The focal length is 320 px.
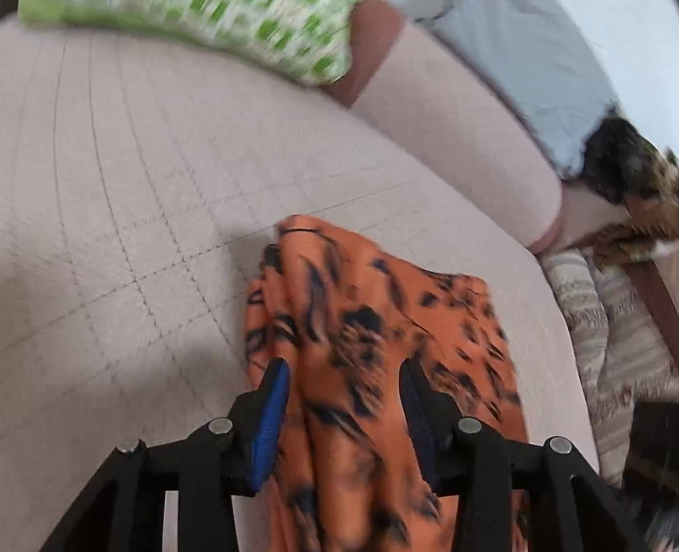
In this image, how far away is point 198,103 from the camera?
0.26 m

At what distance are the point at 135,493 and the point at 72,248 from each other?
0.15m

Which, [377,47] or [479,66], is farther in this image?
[479,66]

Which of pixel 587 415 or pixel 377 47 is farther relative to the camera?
pixel 587 415

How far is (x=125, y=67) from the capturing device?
0.719 ft

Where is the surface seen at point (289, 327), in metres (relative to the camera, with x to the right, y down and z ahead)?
(-0.024, 0.025, 0.150)

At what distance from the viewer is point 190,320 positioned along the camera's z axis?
0.16 meters

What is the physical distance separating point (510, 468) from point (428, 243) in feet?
1.17

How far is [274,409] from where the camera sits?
0.09m

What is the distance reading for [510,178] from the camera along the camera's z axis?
65.1 centimetres

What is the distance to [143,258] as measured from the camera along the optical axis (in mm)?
160

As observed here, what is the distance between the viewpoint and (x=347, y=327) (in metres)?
0.16

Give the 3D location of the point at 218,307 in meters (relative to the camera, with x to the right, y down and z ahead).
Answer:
(-0.071, 0.018, 0.177)

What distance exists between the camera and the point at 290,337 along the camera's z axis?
5.79 inches

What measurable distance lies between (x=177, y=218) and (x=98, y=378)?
11.5 cm

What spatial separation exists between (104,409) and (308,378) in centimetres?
10.1

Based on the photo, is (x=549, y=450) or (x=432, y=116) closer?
(x=549, y=450)

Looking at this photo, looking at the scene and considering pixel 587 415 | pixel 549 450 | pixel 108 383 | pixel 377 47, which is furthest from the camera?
pixel 587 415

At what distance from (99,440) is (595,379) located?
2.792 ft

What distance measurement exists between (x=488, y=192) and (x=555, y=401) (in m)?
0.48

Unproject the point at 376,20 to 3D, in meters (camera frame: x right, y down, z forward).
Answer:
(0.067, -0.474, 0.445)

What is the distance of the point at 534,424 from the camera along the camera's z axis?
34.5cm

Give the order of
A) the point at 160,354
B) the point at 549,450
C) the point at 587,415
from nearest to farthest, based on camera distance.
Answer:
the point at 549,450
the point at 160,354
the point at 587,415
